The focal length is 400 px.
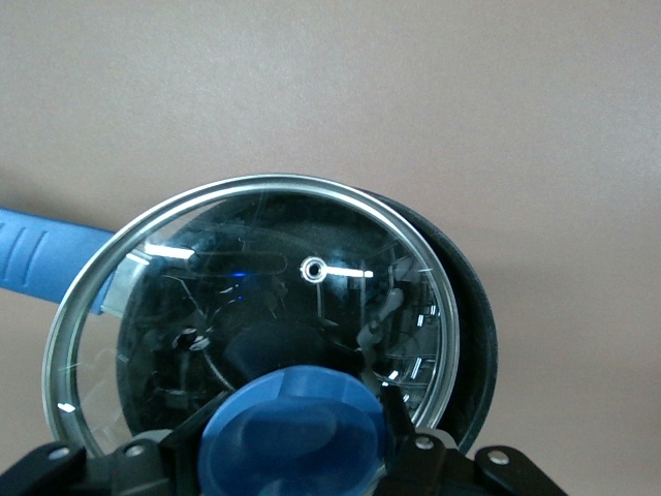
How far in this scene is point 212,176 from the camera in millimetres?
241

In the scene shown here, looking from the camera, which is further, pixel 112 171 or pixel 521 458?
pixel 112 171

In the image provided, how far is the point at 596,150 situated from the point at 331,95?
0.170 meters

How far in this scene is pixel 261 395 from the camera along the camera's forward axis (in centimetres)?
12.4

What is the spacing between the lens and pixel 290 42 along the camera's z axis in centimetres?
23.0

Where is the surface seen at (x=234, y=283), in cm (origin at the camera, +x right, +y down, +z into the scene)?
(-4.1, 1.3, 16.5)

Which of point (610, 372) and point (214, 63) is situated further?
point (610, 372)

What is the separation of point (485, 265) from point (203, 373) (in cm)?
18.4

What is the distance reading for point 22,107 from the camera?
0.229 metres

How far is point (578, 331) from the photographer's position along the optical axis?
271 millimetres

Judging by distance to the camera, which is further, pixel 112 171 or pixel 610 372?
pixel 610 372

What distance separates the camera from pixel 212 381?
0.537ft

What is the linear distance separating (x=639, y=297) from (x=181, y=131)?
316 mm

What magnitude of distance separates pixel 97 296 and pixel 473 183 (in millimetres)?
212

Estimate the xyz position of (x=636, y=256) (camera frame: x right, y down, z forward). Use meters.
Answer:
(0.201, 0.003, 0.263)

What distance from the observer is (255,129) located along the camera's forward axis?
0.779 feet

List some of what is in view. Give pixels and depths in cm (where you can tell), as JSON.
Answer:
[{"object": "glass lid", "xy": [258, 300]}, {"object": "handle", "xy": [41, 253], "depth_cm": 16.3}]

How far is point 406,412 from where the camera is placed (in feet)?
0.441
